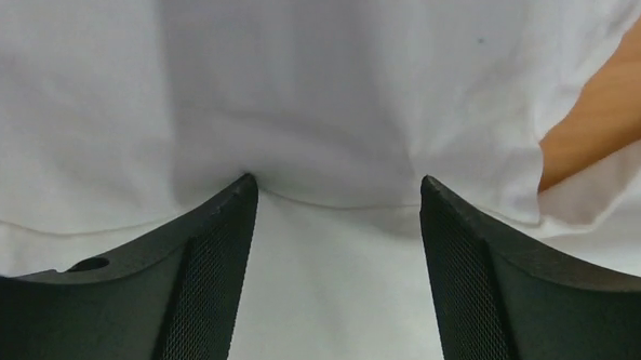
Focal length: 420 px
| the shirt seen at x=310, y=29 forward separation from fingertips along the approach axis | 2.5 cm |
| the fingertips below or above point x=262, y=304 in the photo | above |
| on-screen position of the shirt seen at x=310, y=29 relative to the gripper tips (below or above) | above |
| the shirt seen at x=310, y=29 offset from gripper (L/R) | 0.8 cm left |
